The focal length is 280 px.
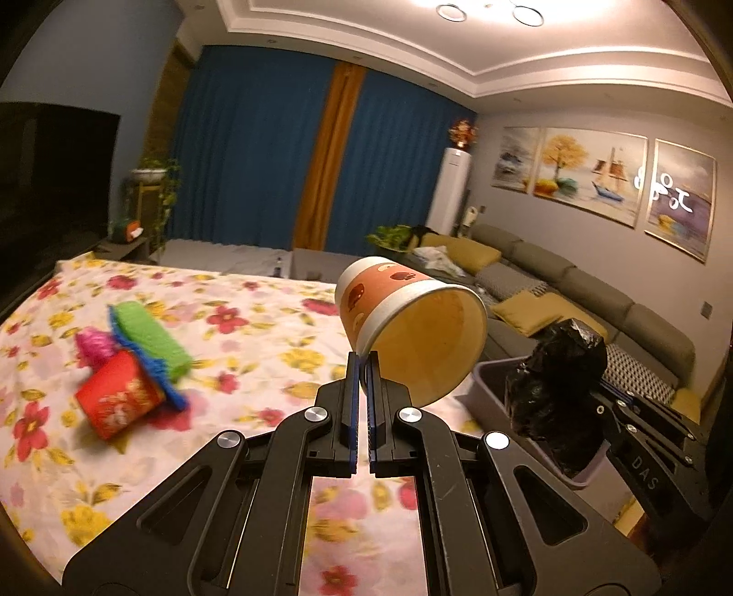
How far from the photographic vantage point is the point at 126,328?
0.755ft

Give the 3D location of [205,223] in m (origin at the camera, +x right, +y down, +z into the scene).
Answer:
(-1.785, -0.776, 2.745)

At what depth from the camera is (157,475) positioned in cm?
15.1

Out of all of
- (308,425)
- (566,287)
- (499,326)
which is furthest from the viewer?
(566,287)

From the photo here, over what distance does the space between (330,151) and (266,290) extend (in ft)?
9.185

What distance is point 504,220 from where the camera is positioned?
269.1cm

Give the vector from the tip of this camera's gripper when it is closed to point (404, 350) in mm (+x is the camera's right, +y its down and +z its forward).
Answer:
(22, -4, 17)

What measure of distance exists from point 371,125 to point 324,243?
4.997ft

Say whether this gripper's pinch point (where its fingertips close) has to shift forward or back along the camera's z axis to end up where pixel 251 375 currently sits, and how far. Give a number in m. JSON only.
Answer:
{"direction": "forward", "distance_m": 0.181}

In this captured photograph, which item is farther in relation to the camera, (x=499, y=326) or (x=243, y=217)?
(x=243, y=217)

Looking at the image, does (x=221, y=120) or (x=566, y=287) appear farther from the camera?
(x=221, y=120)

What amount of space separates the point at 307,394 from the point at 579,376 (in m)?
0.278

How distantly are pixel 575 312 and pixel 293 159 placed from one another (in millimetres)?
3014

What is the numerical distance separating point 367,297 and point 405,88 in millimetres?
3625

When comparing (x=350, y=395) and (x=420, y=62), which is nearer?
(x=350, y=395)

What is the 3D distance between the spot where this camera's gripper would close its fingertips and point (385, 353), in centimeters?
2.0

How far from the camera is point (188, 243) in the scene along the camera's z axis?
105.04 inches

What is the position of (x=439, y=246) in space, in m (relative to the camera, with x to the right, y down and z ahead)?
(0.789, -0.477, 2.800)

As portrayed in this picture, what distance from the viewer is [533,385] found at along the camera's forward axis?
14.1 cm

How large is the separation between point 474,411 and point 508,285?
1.979 metres

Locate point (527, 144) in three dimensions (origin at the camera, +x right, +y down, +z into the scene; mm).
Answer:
(1754, -1583, 2299)

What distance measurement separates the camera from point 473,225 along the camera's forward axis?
3045mm

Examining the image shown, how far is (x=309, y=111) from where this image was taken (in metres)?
2.588

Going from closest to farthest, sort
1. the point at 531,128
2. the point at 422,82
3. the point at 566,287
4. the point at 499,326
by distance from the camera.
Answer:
the point at 499,326
the point at 566,287
the point at 531,128
the point at 422,82

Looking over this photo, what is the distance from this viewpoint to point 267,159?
8.827 feet

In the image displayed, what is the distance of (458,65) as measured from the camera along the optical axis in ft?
7.183

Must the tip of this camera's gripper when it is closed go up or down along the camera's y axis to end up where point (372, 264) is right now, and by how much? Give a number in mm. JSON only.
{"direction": "up", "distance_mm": 51}
